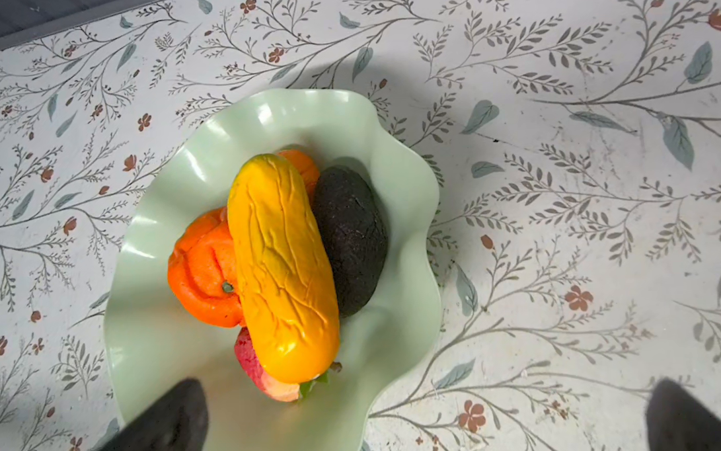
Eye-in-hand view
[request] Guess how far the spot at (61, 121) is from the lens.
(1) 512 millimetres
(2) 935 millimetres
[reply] 1
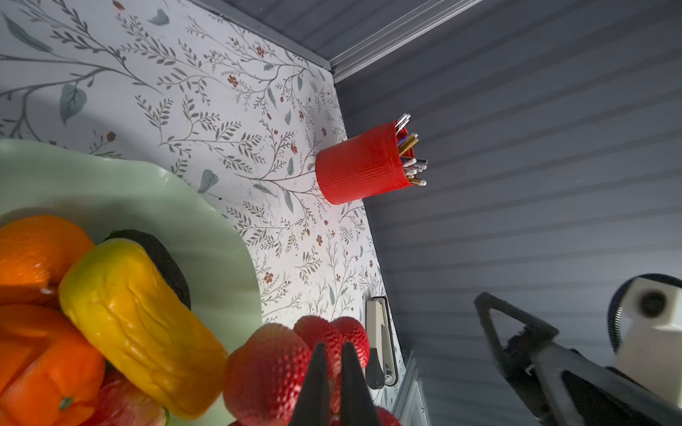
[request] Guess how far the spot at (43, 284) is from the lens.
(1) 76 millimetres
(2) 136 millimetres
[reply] 2
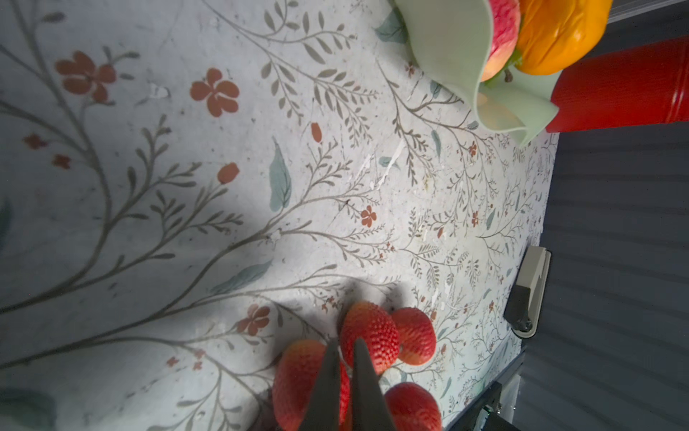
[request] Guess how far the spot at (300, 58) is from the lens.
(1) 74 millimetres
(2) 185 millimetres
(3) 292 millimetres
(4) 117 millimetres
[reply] 4
